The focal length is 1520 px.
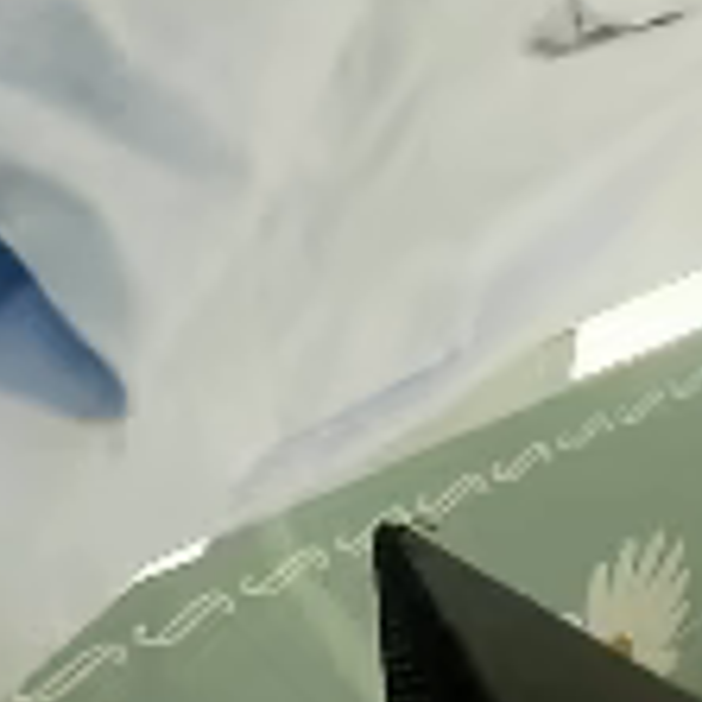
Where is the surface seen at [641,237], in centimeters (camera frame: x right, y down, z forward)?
(8.6, -3.4, 46.5)

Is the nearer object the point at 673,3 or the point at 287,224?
the point at 287,224

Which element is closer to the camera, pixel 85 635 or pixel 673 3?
pixel 85 635

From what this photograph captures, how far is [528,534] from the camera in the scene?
472 mm

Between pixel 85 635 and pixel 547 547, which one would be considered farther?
pixel 547 547

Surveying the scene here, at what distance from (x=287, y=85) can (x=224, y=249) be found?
37 millimetres

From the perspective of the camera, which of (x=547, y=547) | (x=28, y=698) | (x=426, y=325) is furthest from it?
(x=547, y=547)

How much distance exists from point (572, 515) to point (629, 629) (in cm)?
8.5

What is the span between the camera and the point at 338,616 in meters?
0.401

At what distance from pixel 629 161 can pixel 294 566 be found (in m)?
0.158

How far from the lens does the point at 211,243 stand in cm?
31.6

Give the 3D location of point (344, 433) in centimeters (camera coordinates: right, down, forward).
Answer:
(-0.2, 2.0, 37.8)

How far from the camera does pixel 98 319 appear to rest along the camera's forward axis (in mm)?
297

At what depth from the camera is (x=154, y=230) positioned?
0.302m

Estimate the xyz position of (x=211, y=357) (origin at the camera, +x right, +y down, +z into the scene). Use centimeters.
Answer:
(-3.0, 0.1, 32.8)

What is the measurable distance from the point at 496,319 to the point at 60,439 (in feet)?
0.506

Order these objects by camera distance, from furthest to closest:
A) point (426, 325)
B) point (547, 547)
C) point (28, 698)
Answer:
point (547, 547)
point (426, 325)
point (28, 698)

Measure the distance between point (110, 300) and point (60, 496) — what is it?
42 mm

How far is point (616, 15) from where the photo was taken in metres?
0.415

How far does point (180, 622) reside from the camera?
349 millimetres

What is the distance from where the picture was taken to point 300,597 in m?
0.384

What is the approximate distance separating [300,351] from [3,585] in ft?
0.301

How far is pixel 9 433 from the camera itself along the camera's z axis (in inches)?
11.31
